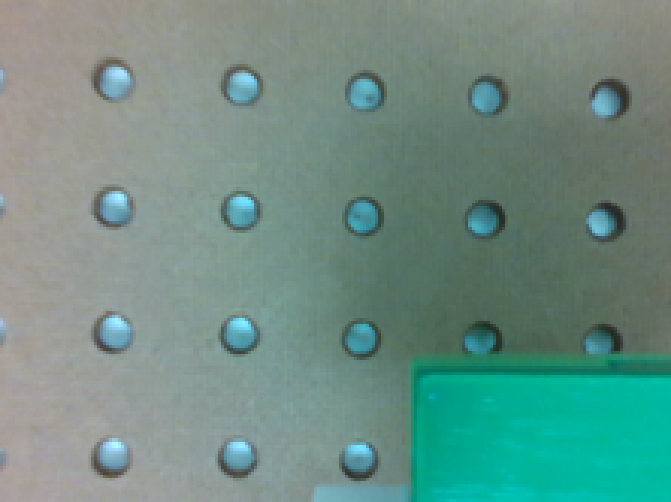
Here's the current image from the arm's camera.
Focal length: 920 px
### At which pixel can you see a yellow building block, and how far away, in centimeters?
This image doesn't seem to have a yellow building block in it.

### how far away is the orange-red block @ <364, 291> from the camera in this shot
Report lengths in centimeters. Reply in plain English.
The camera can't see the orange-red block from here.

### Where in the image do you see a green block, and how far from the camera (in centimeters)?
<642, 494>, 12.3 cm

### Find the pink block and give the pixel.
There isn't a pink block in this view.

